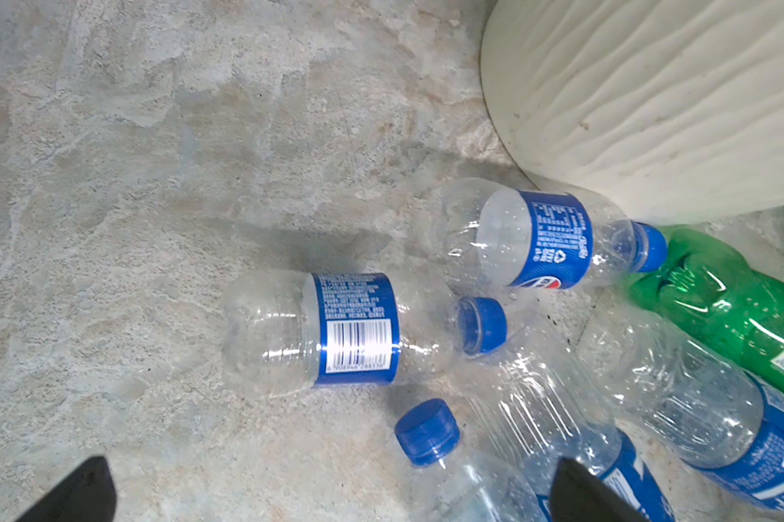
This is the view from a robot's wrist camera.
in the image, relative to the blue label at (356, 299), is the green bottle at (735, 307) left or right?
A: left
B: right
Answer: B
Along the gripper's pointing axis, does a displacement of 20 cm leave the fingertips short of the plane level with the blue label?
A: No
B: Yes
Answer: A
